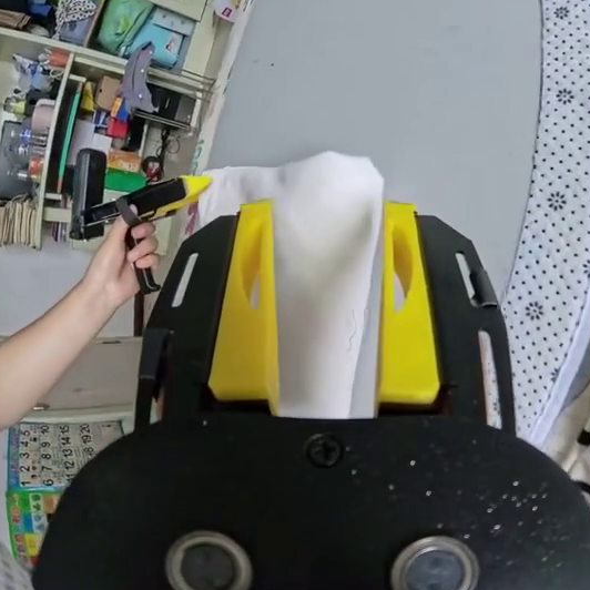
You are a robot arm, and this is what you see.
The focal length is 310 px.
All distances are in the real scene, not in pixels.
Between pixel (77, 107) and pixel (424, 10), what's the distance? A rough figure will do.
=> approx 84 inches
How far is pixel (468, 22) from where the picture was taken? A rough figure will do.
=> It's 5 inches away.
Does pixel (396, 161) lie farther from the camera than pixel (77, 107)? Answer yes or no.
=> No
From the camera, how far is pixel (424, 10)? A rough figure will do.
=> It's roughly 6 inches from the lens.
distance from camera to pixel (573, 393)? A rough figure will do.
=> I'd estimate 5 inches.
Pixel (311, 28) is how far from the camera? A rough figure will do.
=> 9 inches.
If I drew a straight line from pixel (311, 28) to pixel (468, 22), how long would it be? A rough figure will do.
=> That's roughly 7 inches.
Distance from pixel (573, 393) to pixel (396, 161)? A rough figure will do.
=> Around 7 inches.
